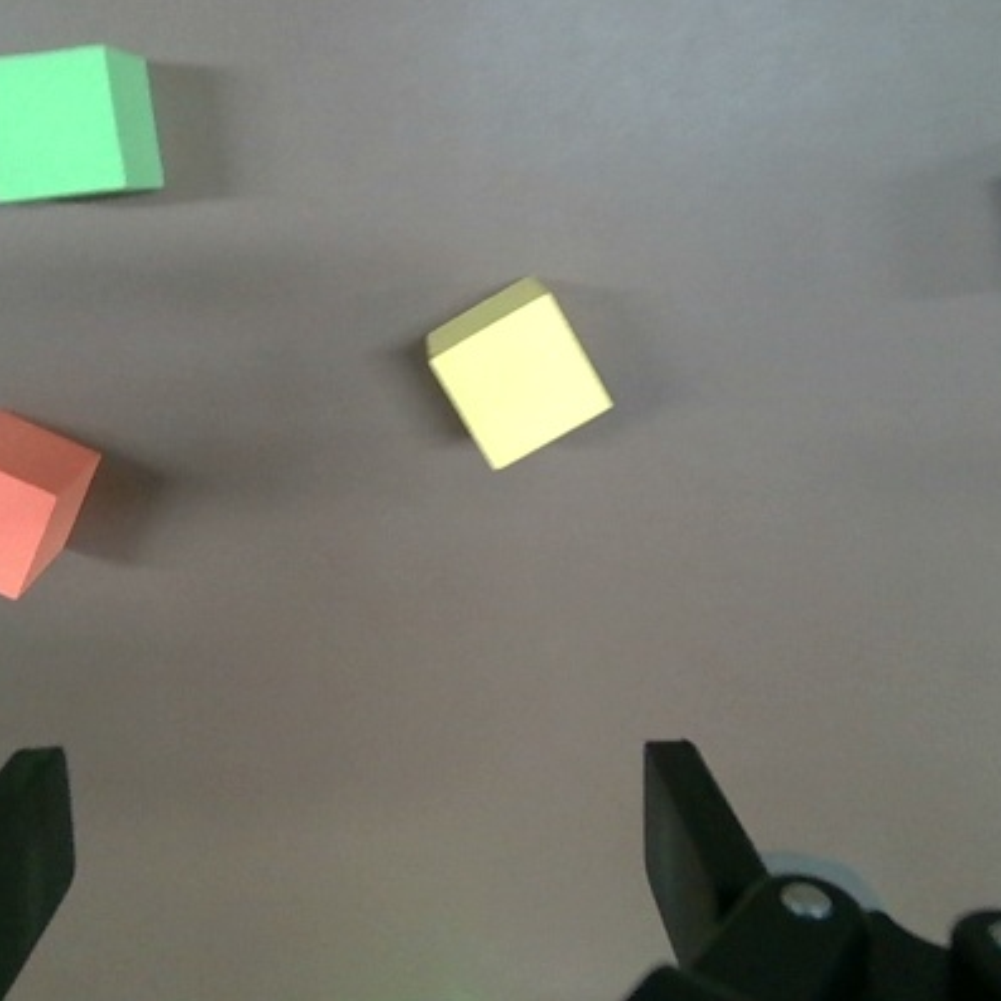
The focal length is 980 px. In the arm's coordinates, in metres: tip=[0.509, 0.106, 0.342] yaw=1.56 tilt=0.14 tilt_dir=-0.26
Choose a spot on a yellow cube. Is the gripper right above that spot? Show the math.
Yellow cube: pixel (523, 384)
Going straight down, the gripper lands at: (419, 354)
Offset right in the image: about 0.048 m
Offset up in the image: about -0.001 m
Image right, in the arm's axes = (cos(yaw), sin(yaw)) = (cos(1.56), sin(1.56)) = (0.011, 1.000)
Image up, in the arm's axes = (-sin(yaw), cos(yaw)) = (-1.000, 0.011)
Move = offset right * image right + offset up * image up = 0.048 * (0.011, 1.000) + (-0.001) * (-1.000, 0.011) = (0.002, 0.048) m
Goal = tip + move = (0.509, 0.106) + (0.002, 0.048) = (0.511, 0.154) m
Distance to move = sqrt(0.002^2 + 0.048^2) = 0.048 m
Lined up (within 0.02 m)? 0.048 >= 0.02, so no
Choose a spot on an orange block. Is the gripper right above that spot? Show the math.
Orange block: pixel (6, 485)
Going straight down, the gripper lands at: (419, 354)
Offset right in the image: about -0.188 m
Offset up in the image: about -0.047 m
Image right, in the arm's axes = (cos(yaw), sin(yaw)) = (cos(1.56), sin(1.56)) = (0.011, 1.000)
Image up, in the arm's axes = (-sin(yaw), cos(yaw)) = (-1.000, 0.011)
Move = offset right * image right + offset up * image up = -0.188 * (0.011, 1.000) + (-0.047) * (-1.000, 0.011) = (0.045, -0.189) m
Goal = tip + move = (0.509, 0.106) + (0.045, -0.189) = (0.554, -0.083) m
Distance to move = sqrt(0.045^2 + (-0.189)^2) = 0.194 m
Lined up (within 0.02 m)? 0.194 >= 0.02, so no
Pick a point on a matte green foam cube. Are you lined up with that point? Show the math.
Matte green foam cube: pixel (61, 114)
Going straight down, the gripper lands at: (419, 354)
Offset right in the image: about -0.146 m
Offset up in the image: about 0.115 m
Image right, in the arm's axes = (cos(yaw), sin(yaw)) = (cos(1.56), sin(1.56)) = (0.011, 1.000)
Image up, in the arm's axes = (-sin(yaw), cos(yaw)) = (-1.000, 0.011)
Move = offset right * image right + offset up * image up = -0.146 * (0.011, 1.000) + 0.115 * (-1.000, 0.011) = (-0.117, -0.145) m
Goal = tip + move = (0.509, 0.106) + (-0.117, -0.145) = (0.392, -0.039) m
Distance to move = sqrt((-0.117)^2 + (-0.145)^2) = 0.186 m
Lined up (within 0.02 m)? 0.186 >= 0.02, so no
